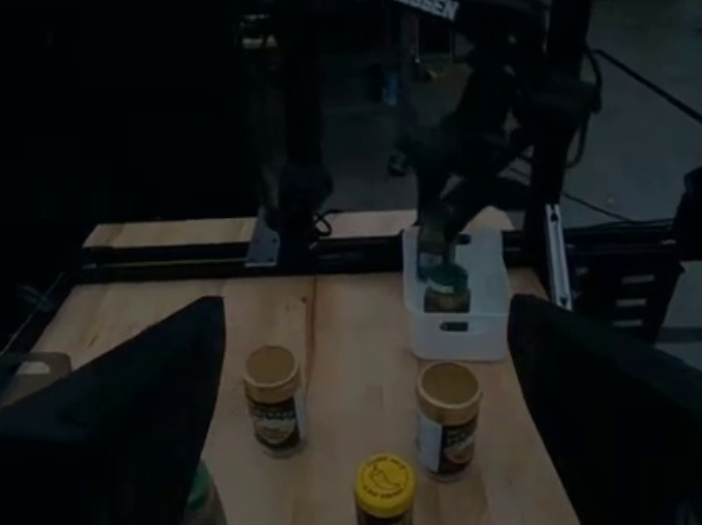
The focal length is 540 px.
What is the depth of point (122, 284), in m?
0.87
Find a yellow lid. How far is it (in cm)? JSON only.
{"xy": [384, 490], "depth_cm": 41.4}
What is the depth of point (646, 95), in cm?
336.3
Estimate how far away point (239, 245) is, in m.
0.90
